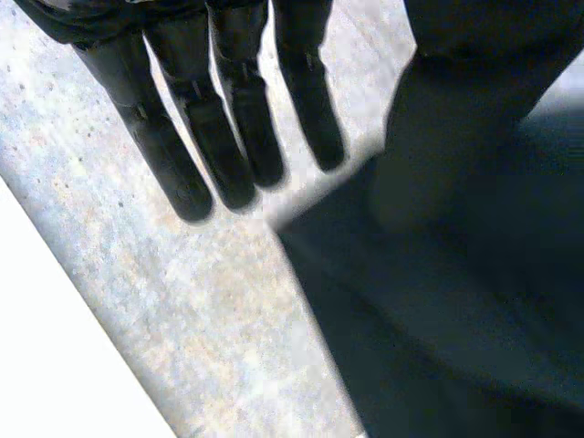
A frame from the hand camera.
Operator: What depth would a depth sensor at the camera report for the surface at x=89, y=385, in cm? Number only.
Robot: 45.5
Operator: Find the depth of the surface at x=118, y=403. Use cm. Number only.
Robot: 46.3
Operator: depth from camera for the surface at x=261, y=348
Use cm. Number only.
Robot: 51.0
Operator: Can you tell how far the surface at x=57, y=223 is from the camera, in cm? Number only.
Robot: 53.6
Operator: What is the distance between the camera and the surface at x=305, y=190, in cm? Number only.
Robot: 51.6
